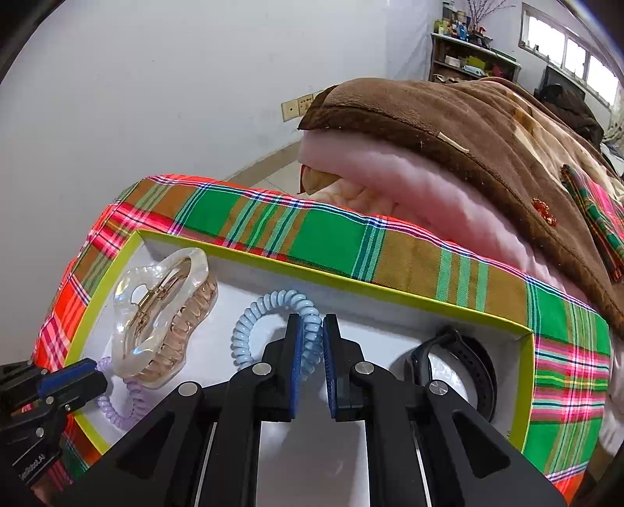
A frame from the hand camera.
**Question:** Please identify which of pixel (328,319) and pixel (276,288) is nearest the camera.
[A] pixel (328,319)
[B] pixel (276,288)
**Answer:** A

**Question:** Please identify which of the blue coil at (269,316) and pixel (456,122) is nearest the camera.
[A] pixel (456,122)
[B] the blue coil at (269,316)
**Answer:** B

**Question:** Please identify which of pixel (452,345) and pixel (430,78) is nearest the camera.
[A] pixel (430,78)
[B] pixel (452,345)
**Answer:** B

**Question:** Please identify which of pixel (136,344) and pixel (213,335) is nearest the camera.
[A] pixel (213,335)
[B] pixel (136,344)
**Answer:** B

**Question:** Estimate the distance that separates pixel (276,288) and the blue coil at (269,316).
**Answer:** 1.7 cm

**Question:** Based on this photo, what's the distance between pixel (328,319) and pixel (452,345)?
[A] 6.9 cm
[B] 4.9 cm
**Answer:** A

